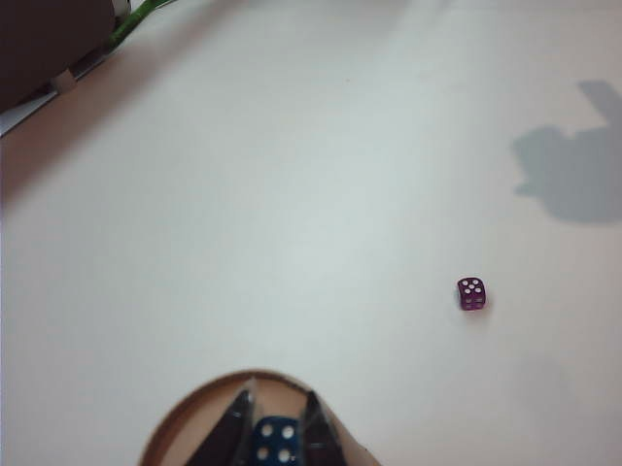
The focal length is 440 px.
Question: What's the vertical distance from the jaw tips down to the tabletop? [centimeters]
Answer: I'd estimate 10.9 cm.

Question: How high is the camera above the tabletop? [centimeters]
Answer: It's 20.2 cm up.

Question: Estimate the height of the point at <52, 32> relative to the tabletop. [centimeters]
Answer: Its height is 5.8 cm.

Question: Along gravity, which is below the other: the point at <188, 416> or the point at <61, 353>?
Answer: The point at <61, 353> is lower.

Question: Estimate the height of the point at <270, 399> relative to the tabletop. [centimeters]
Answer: It's 9.2 cm up.

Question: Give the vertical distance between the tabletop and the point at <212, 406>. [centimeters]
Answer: It's 9.2 cm up.

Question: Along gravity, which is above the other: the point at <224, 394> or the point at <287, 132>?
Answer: It's the point at <224, 394>.

